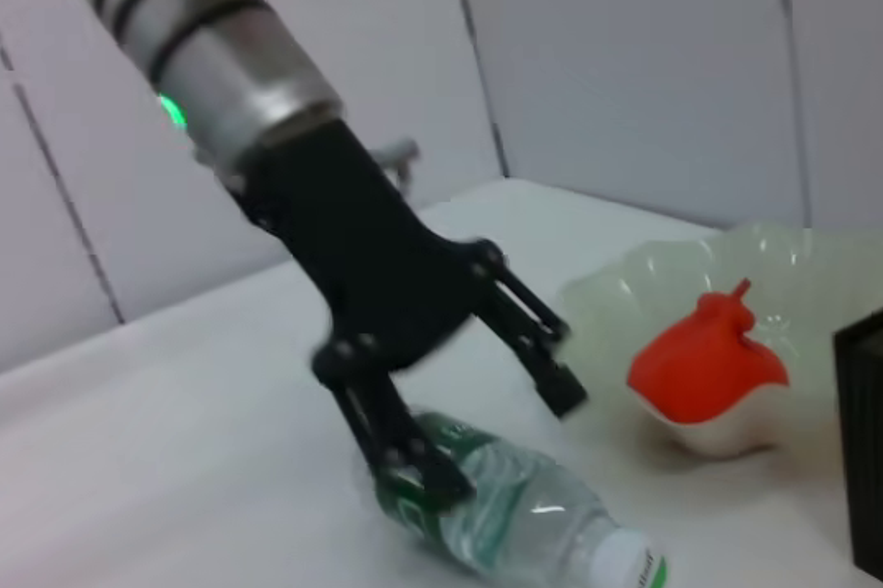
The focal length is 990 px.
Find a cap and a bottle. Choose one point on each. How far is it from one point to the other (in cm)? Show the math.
Cap: pixel (628, 567), depth ≈ 38.8 cm
Bottle: pixel (533, 531), depth ≈ 41.9 cm
Gap across the image ≈ 3.7 cm
Depth gap = 41.9 - 38.8 = 3.1 cm
Straight-line distance = √(gap across the image² + depth gap²) = √(3.7² + 3.1²) = 4.8 cm
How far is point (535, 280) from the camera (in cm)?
77.3
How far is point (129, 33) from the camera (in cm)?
39.0
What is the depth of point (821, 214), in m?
0.699
